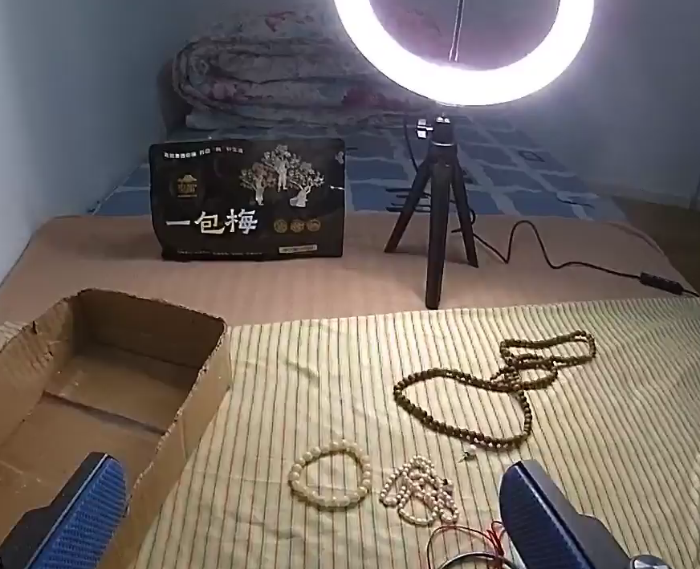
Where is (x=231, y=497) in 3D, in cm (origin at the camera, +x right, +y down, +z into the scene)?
(-8.1, 14.8, 31.4)

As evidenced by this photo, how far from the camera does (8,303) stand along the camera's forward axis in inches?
19.41

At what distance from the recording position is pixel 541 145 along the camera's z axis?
1260 millimetres

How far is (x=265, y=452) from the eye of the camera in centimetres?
35.1

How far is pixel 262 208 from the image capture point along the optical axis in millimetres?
579

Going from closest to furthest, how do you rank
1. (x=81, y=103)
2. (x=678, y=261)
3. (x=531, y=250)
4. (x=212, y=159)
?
(x=212, y=159) → (x=531, y=250) → (x=81, y=103) → (x=678, y=261)

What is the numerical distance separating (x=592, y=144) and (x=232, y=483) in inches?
76.68

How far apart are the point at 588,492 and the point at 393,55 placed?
43.2 centimetres

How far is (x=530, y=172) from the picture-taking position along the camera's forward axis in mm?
1030

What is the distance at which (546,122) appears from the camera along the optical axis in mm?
1736

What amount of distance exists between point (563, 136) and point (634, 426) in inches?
65.39

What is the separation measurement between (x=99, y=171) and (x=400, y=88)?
0.76 meters

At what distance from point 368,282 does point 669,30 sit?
75.16 inches

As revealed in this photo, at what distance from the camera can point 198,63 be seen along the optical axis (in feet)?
3.63

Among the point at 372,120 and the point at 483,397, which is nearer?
the point at 483,397

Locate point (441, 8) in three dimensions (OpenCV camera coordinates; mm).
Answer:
(323, -930, 1465)

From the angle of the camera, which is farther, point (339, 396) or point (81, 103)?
point (81, 103)

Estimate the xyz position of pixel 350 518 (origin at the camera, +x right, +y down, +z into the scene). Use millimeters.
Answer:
(2, 156, 306)

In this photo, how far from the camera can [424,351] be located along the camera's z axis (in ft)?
1.51

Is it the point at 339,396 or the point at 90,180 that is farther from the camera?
the point at 90,180

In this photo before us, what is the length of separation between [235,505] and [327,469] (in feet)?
0.23

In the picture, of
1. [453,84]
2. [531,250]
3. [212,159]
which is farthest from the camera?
[531,250]

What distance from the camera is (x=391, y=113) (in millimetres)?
1245
